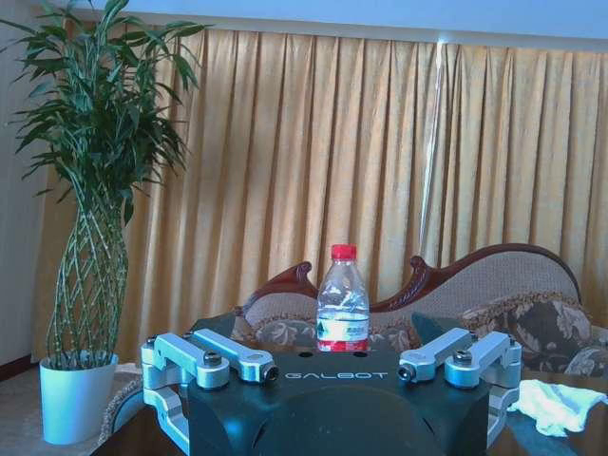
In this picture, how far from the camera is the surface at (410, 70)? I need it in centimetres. 241.9 centimetres
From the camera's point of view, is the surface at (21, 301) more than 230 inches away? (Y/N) N
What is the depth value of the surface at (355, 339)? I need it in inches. 17.6 inches
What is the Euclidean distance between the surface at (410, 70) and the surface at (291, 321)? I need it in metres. 1.802 metres
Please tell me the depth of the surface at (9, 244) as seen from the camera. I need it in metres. 2.256 metres
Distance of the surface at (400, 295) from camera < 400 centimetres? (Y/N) Y
